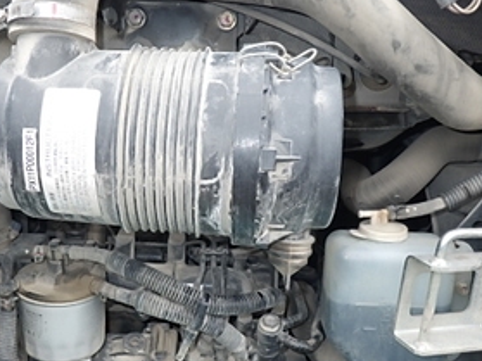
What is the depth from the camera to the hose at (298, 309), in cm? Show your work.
Edge pixels: (300, 282), (292, 329)
True size across the view: about 5.0 cm
Size in pixels = sqrt((300 - 292)^2 + (329 - 282)^2) = 48 px
Focal length: about 670 px
Depth = focal length * true size / size in pixels = 670 * 5.0 / 48 = 69.8 cm
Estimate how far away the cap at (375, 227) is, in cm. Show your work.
Edge pixels: (350, 230), (407, 237)
True size across the view: about 6.0 cm
Size in pixels = sqrt((407 - 350)^2 + (237 - 230)^2) = 57 px
Depth = focal length * true size / size in pixels = 670 * 6.0 / 57 = 70.5 cm
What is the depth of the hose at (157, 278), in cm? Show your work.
Edge pixels: (62, 250), (275, 303)
True size across the view: about 22.0 cm
Size in pixels = sqrt((275 - 62)^2 + (303 - 250)^2) = 219 px
Depth = focal length * true size / size in pixels = 670 * 22.0 / 219 = 67.3 cm
